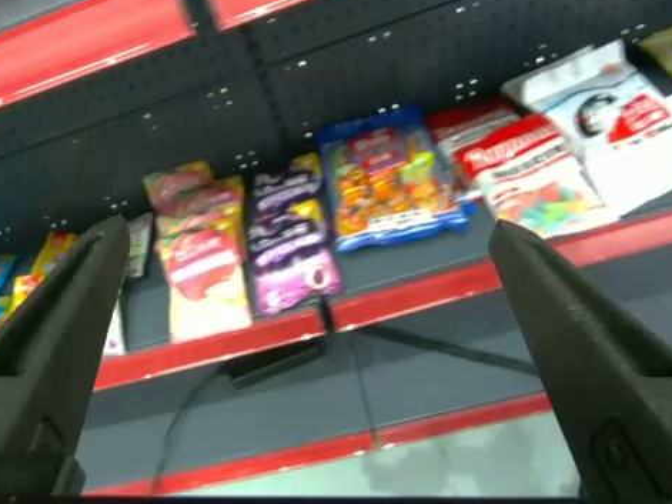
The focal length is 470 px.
The candy bags: how wide?
Options: 6.3cm | 11.8cm
11.8cm
